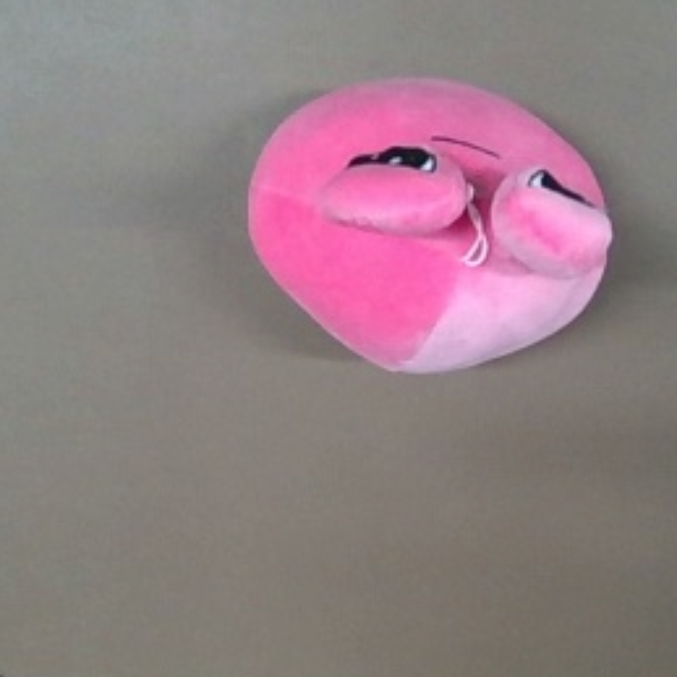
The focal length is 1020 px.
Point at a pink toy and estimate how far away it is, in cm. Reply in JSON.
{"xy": [435, 226], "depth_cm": 41.2}
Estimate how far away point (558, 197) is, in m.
0.416
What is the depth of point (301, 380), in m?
0.616
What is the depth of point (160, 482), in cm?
63.6
